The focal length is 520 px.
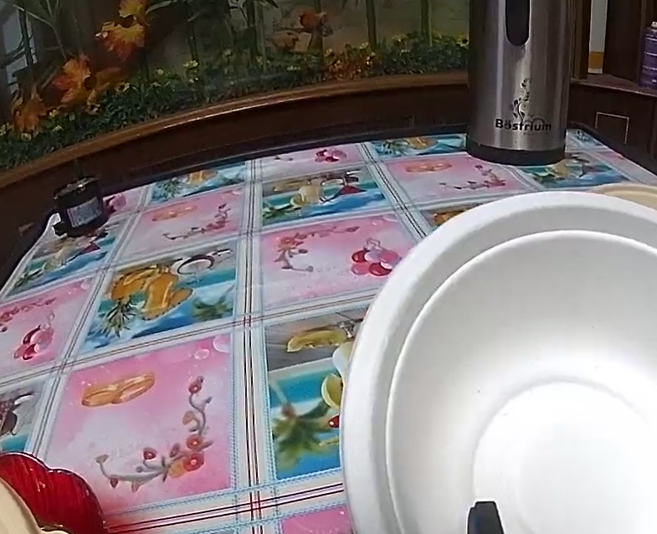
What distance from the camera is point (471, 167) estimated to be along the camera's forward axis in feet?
1.914

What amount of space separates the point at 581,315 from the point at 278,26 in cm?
135.6

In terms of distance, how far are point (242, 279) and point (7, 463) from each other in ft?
0.777

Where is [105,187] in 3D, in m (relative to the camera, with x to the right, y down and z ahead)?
(-0.332, -0.130, 0.713)

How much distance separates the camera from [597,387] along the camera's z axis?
0.150 m

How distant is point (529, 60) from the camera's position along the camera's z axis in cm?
53.0

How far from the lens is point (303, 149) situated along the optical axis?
2.314ft

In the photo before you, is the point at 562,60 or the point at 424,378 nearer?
the point at 424,378

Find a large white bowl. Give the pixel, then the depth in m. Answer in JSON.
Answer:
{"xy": [601, 420], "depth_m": 0.145}

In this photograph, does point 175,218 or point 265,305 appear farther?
point 175,218

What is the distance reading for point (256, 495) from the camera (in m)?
0.222

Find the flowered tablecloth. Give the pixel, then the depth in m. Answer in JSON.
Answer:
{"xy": [199, 340], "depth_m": 0.342}

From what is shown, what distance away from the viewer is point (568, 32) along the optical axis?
0.522m

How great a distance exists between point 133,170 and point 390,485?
1.365 m

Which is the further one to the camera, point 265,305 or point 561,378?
point 265,305

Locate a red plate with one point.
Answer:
[73,531]

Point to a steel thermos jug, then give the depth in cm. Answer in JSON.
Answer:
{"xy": [516, 46], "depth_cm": 50.6}

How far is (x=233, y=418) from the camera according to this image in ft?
0.891

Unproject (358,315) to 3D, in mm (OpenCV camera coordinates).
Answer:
(20, 32, 337)

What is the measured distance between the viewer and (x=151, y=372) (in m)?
0.319

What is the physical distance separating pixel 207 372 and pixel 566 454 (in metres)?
0.227
